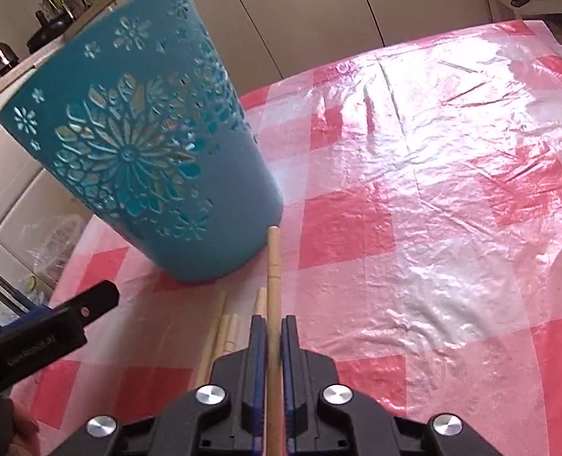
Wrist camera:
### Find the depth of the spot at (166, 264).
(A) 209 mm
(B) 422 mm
A

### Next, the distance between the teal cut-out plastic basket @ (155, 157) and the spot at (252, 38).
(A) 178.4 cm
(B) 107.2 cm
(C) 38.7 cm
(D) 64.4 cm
B

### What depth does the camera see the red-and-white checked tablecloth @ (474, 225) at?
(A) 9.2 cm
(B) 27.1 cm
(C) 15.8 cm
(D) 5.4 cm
C

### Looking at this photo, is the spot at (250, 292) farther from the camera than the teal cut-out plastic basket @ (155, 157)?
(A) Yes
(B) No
A

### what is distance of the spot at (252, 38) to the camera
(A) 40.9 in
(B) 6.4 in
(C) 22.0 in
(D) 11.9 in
A

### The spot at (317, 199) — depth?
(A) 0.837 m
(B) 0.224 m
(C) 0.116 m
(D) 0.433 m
B

